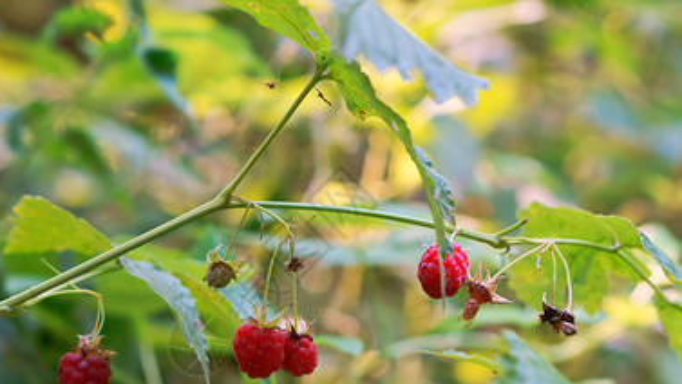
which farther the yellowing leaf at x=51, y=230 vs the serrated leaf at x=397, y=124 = The yellowing leaf.
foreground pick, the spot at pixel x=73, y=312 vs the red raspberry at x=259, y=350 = The red raspberry at x=259, y=350.
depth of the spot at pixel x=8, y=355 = 49.5 centimetres.
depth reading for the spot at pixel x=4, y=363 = 49.0 centimetres.
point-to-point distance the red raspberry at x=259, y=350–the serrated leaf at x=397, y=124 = 7.2 centimetres.
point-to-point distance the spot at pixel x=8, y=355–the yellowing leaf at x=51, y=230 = 14.4 centimetres.
